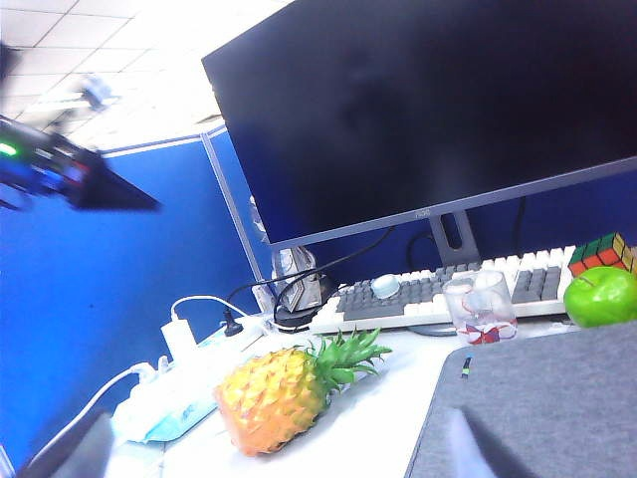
the pineapple less than 190 mm from the end effector fingertips
Yes or no?
No
